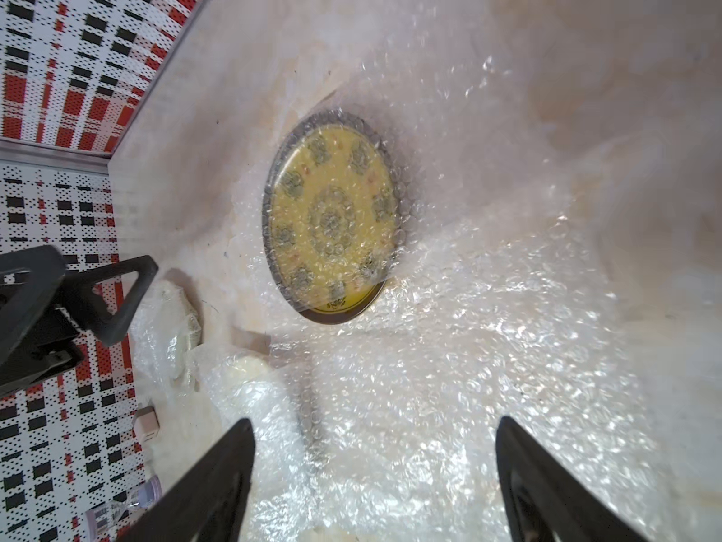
Estimate depth: pixel (326,163).
Answer: 256 millimeters, roughly.
Guess how far pixel (176,417) is from the lens.
Answer: Approximately 493 millimeters.
How far is pixel (694,263) from me, looking through this camera?
Answer: It's about 125 millimeters away.
Give me the range from the camera to pixel (599,391).
Answer: Estimated at 147 millimeters.
Please tell me the depth of pixel (522,151) as seen from the camera.
Answer: The depth is 164 millimeters.
